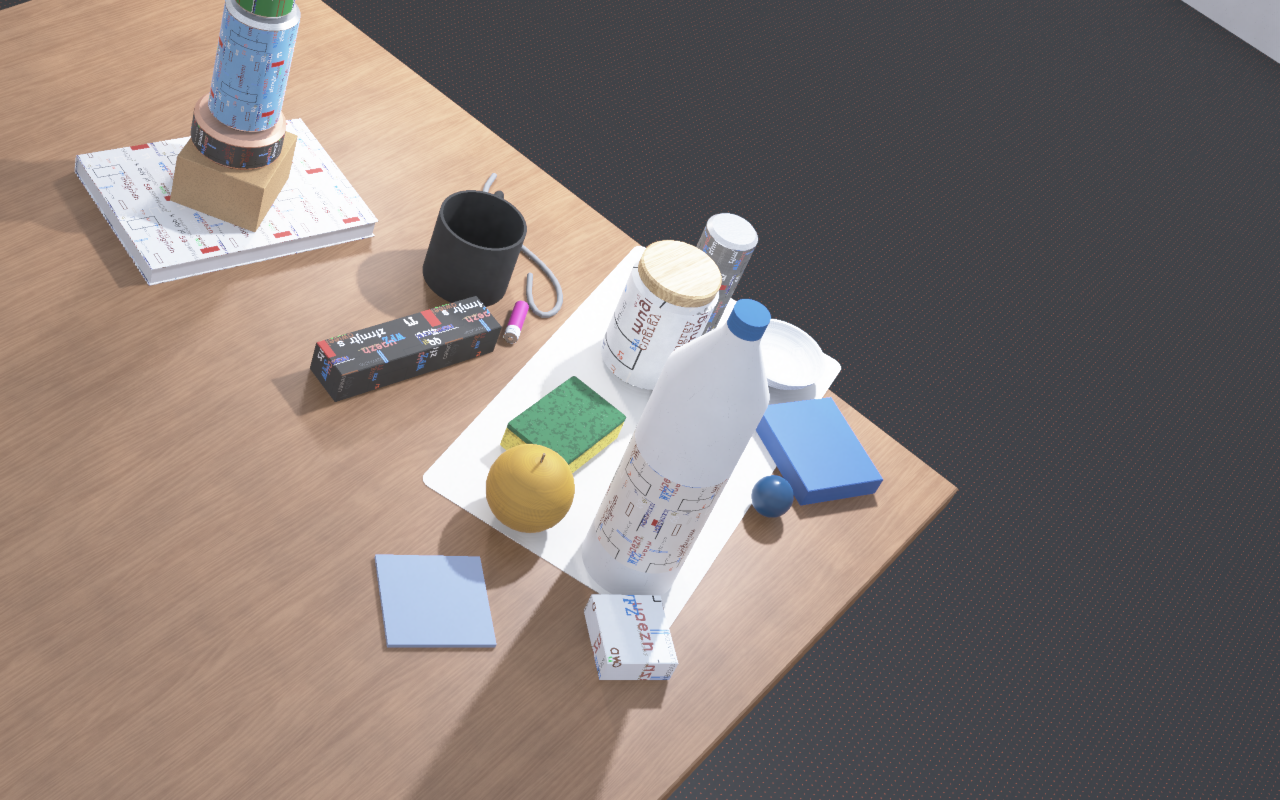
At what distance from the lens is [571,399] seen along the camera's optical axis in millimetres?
1560

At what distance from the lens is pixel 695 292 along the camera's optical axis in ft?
5.14

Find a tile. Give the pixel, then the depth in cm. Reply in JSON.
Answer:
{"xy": [434, 602], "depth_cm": 138.6}

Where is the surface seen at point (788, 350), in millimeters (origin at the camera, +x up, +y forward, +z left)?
(51, 1745, -154)

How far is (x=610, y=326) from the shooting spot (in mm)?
1635

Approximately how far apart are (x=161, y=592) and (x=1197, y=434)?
2373mm

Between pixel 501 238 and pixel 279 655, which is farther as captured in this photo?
pixel 501 238

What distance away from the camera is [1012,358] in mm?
3183

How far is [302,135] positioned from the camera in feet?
5.64

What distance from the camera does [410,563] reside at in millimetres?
1406

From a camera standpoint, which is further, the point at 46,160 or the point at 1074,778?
the point at 1074,778

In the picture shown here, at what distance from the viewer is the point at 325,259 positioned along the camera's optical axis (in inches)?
64.30

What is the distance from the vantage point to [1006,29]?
4.09m

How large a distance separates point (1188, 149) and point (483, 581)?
9.868 ft

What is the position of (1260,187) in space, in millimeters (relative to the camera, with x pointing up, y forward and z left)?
(499, 3942, -1457)

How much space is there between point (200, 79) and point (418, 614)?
70.1cm

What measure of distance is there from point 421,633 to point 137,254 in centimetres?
46.8

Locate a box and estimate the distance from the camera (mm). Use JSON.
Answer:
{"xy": [404, 348], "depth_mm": 1532}

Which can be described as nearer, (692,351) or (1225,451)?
(692,351)
